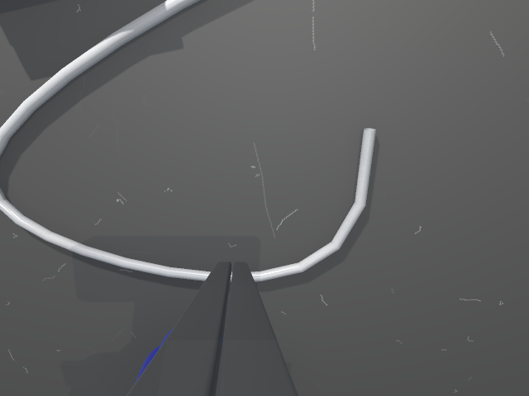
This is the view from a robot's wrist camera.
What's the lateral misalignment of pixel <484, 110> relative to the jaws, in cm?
Roughly 11.1 cm to the right for pixel <484, 110>.

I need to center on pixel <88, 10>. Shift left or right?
Left for pixel <88, 10>.

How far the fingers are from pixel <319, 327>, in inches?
My estimate: 4.4 in.

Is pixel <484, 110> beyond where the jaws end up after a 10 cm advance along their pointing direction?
No

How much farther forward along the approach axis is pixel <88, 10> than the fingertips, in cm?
6.9 cm in the pointing direction.

